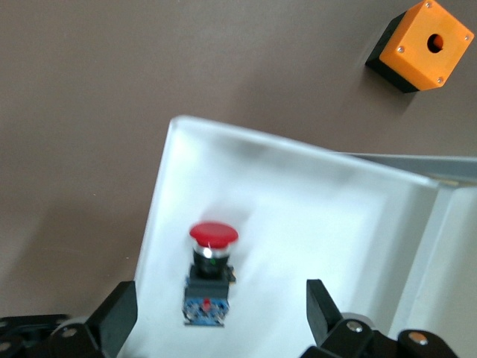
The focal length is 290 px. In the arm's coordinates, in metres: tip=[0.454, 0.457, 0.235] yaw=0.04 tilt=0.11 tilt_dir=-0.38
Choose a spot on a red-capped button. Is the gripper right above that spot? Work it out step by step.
Red-capped button: pixel (211, 234)
Going straight down, the gripper lands at: (216, 235)
Gap right in the image ≈ -0.004 m
Gap up in the image ≈ 0.001 m
Image right, in the arm's axes = (cos(yaw), sin(yaw)) = (cos(0.04), sin(0.04)) = (0.999, 0.040)
Image up, in the arm's axes = (-sin(yaw), cos(yaw)) = (-0.040, 0.999)
Move = gap right · image right + gap up · image up = -0.004 · (0.999, 0.040) + 0.001 · (-0.040, 0.999) = (-0.004, 0.001) m
Goal = tip + move = (0.454, 0.457) + (-0.004, 0.001) = (0.450, 0.458) m
Distance to move = √((-0.004)² + 0.001²) = 0.004 m
Lined up (within 0.02 m)? 0.004 < 0.02, so yes
